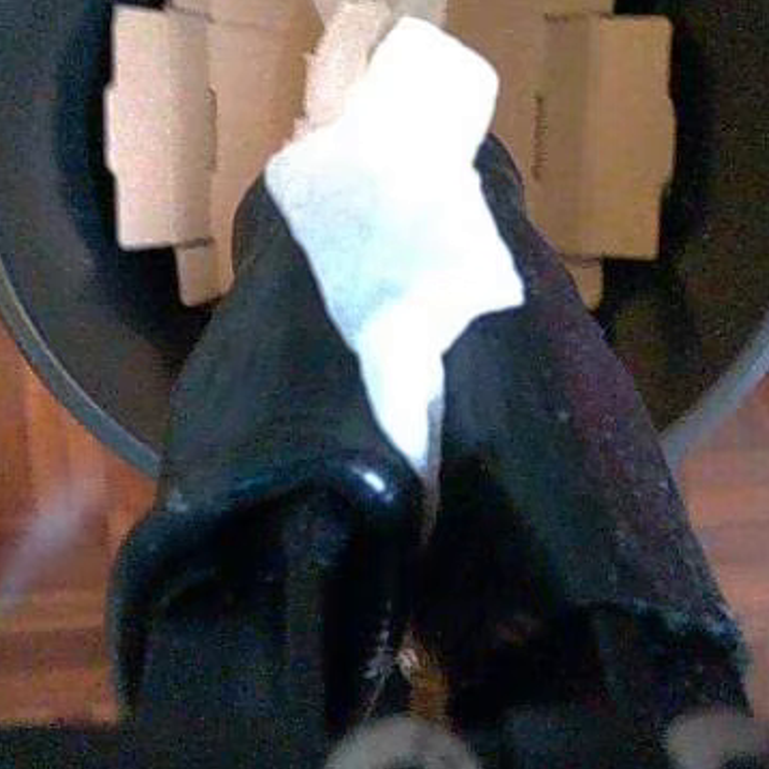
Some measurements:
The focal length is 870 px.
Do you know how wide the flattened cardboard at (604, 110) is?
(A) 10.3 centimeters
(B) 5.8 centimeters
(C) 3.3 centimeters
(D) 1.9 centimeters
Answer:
(B)
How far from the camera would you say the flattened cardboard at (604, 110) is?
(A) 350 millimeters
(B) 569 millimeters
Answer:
(A)
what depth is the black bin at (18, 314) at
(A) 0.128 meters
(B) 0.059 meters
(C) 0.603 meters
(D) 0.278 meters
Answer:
(D)
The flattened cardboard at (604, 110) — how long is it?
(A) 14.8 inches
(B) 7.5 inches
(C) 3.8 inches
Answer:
(C)
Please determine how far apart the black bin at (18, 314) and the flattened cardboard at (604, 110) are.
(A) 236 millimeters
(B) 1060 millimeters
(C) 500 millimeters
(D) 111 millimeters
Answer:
(A)
